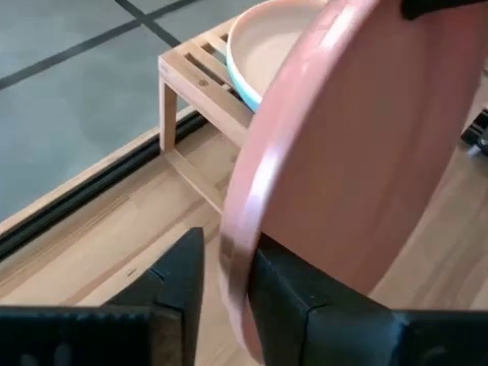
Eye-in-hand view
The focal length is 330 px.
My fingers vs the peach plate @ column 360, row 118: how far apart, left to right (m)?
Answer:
0.064 to the right
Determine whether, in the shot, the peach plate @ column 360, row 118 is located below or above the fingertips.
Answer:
above
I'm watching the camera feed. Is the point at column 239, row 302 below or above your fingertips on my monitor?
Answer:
below
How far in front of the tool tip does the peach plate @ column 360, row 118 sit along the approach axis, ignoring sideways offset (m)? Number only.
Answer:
0.055
